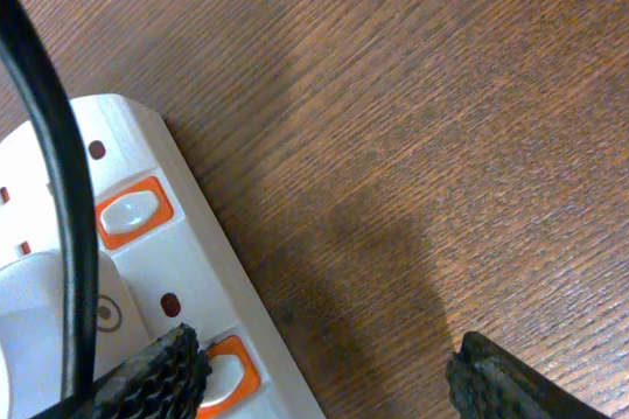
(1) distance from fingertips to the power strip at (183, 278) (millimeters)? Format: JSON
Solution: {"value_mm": 44}
